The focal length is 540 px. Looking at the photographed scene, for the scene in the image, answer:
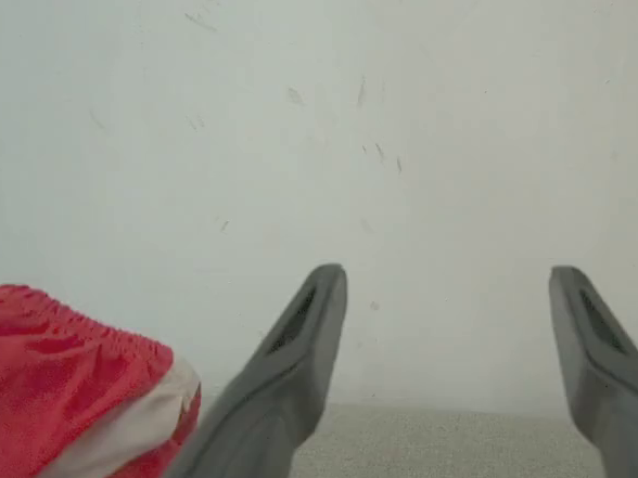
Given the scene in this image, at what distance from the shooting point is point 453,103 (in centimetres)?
46.0

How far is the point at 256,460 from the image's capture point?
2.97 inches

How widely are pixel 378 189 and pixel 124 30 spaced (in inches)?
10.84

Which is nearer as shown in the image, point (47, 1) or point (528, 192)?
point (528, 192)

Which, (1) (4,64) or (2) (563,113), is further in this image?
(1) (4,64)

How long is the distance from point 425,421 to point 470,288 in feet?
0.465

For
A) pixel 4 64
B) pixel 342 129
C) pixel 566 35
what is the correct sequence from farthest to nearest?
pixel 4 64, pixel 342 129, pixel 566 35

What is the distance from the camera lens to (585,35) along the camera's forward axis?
0.407 metres

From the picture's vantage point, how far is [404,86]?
1.541 ft

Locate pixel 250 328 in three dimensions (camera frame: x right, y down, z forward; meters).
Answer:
(-0.070, 0.095, 0.605)

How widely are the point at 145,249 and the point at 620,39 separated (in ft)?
1.651

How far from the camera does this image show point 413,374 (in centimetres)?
56.3

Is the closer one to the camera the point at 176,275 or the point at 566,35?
the point at 566,35

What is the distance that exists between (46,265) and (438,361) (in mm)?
433

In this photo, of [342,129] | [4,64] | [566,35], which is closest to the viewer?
[566,35]

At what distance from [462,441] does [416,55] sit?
0.322 m

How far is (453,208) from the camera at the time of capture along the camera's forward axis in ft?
1.611

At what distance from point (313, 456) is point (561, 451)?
0.595 feet

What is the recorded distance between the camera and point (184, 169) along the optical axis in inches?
22.21

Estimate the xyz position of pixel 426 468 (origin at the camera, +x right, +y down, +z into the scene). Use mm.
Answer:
(74, 161, 373)

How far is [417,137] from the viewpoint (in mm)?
480

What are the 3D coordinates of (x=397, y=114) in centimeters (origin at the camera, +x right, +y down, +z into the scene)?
(6.9, -11.3, 48.0)

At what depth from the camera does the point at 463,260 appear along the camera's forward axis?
505 millimetres
